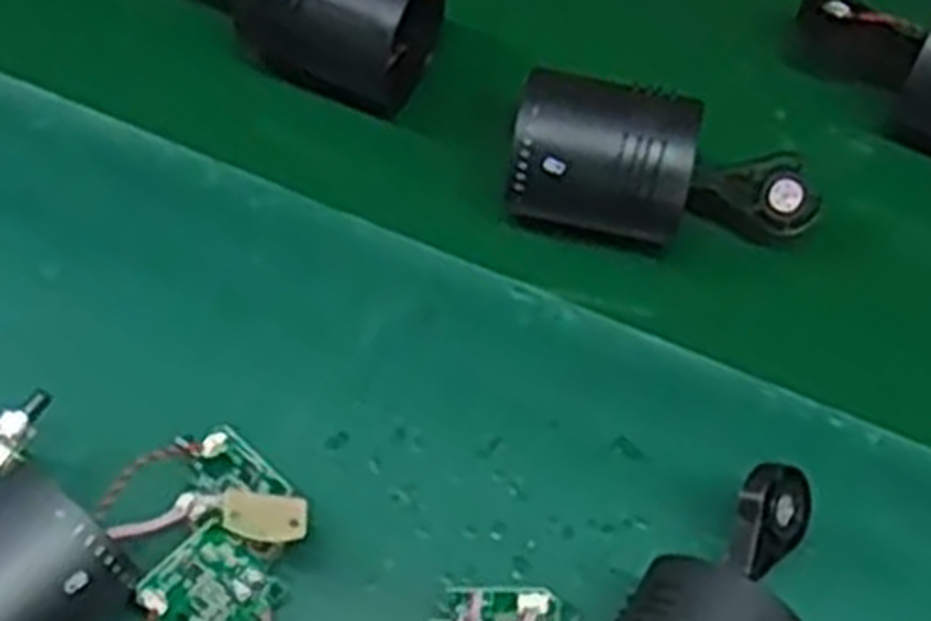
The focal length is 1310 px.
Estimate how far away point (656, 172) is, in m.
0.47
